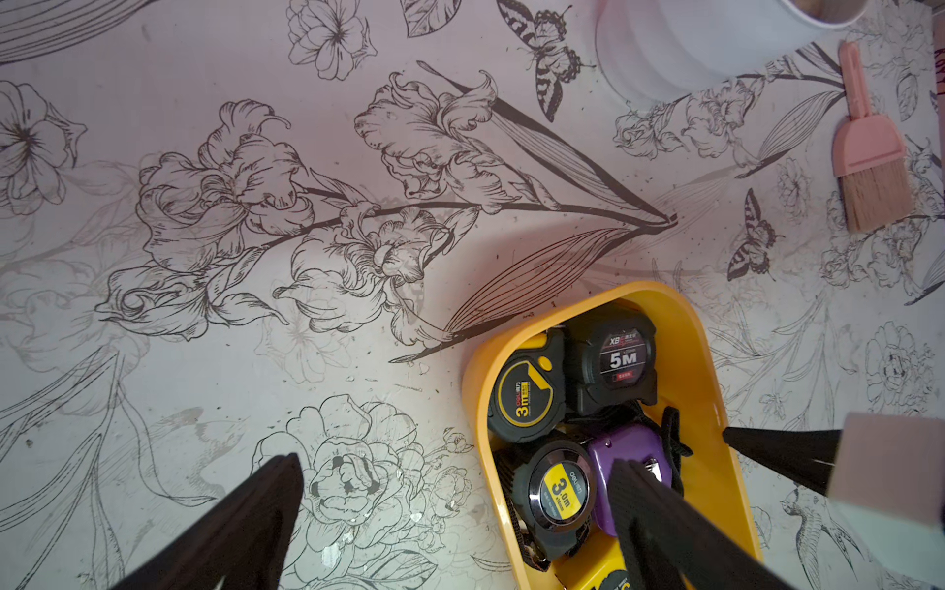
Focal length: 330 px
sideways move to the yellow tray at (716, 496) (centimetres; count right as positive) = +19.2
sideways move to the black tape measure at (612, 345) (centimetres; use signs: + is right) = +9.9
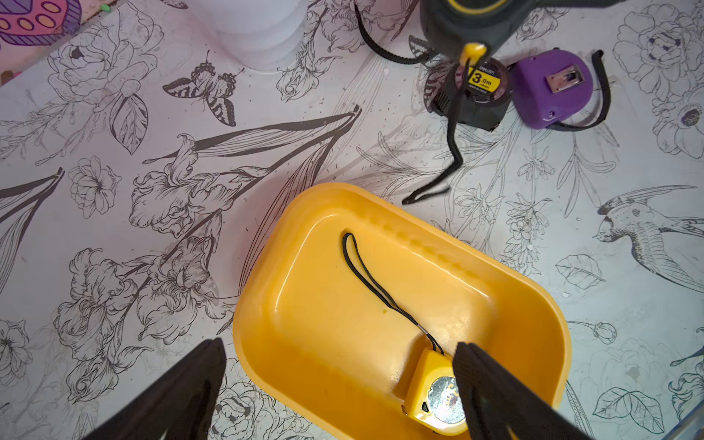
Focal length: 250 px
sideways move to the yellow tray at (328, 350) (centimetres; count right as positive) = -1.4
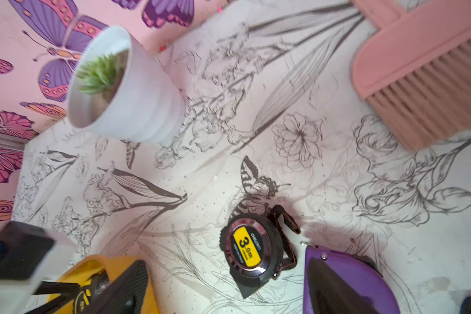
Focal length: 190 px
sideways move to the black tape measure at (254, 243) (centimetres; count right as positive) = +2.5
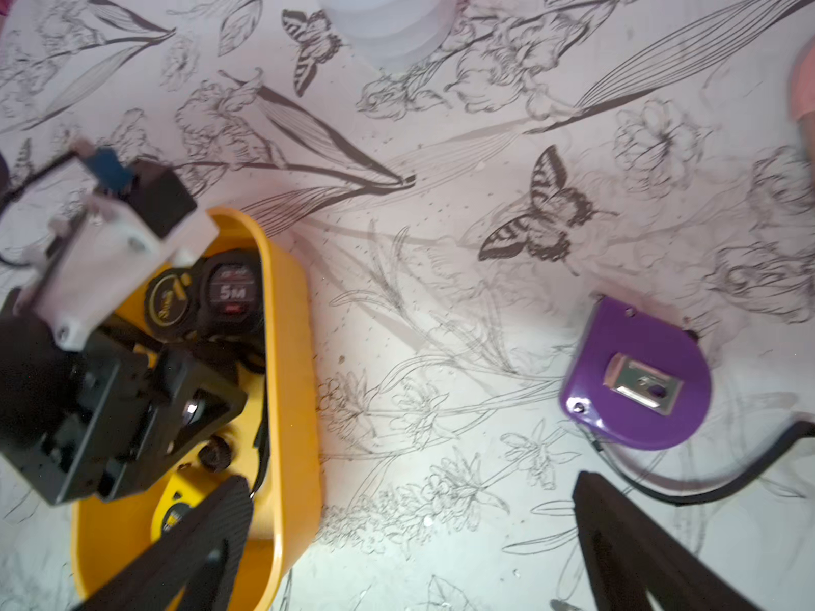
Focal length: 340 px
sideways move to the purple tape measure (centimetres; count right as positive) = +12.1
